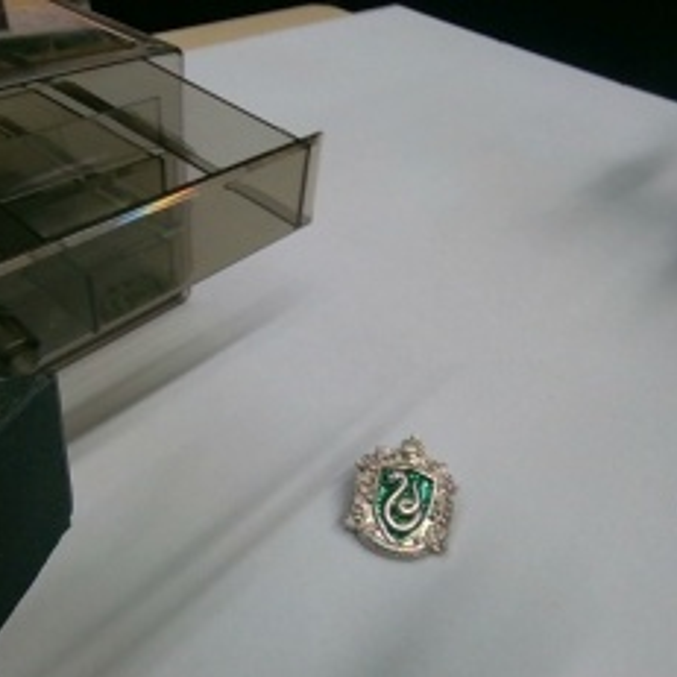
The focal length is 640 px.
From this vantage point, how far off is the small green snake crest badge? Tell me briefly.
Roughly 203 mm from the viewpoint.
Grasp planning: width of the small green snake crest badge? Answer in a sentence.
That'd be about 33 mm.
